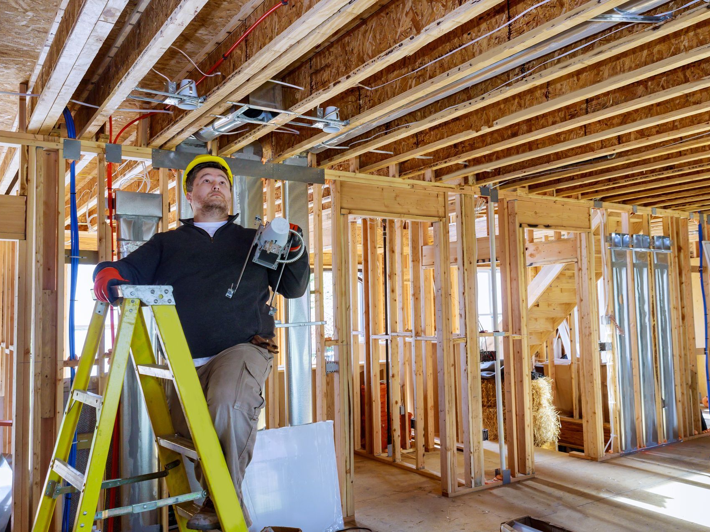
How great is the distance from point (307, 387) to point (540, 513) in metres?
1.91

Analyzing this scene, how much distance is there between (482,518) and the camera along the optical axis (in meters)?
4.23

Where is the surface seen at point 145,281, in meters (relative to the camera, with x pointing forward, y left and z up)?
(2.39, 0.83, -0.06)

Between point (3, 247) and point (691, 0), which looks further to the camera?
point (3, 247)

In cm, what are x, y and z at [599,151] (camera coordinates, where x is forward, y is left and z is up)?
(429, -176, 83)

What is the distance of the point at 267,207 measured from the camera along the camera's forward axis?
4361mm

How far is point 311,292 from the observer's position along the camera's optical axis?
4.51m

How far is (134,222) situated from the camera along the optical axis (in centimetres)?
370

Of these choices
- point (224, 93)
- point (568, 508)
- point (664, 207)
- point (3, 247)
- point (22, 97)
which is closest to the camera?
point (224, 93)

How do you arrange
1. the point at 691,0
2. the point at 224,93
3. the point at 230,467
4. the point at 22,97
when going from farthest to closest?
the point at 22,97, the point at 224,93, the point at 691,0, the point at 230,467

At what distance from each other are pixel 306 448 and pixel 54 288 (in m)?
1.75

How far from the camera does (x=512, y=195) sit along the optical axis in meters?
5.41

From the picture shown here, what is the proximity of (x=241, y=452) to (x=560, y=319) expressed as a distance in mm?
5701

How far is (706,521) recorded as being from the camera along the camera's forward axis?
4.10m

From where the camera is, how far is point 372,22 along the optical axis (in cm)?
272

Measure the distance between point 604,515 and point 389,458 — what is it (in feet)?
7.50

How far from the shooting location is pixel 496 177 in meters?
5.02

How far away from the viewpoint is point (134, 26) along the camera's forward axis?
2696 millimetres

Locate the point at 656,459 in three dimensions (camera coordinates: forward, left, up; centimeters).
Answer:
(578, -293, -189)

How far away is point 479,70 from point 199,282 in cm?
163

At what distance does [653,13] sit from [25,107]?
132 inches

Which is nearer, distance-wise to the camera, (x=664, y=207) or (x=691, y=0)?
(x=691, y=0)
